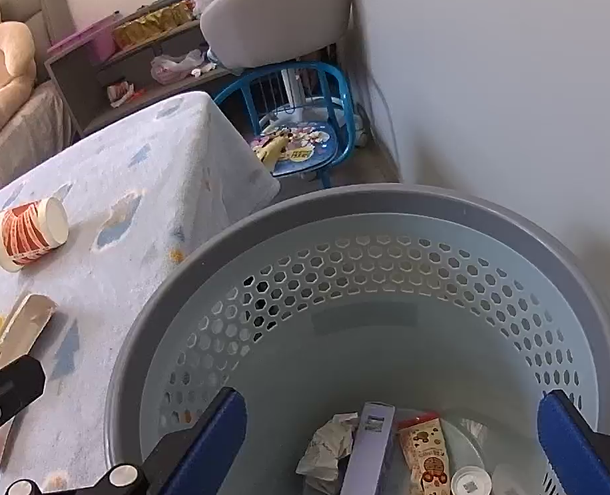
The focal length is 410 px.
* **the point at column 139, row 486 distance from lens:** 6.9 centimeters
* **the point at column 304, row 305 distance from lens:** 31.0 centimeters
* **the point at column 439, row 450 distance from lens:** 34.0 centimeters
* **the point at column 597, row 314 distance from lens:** 15.0 centimeters
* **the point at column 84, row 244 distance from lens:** 37.6 centimeters
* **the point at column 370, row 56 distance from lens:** 85.7 centimeters
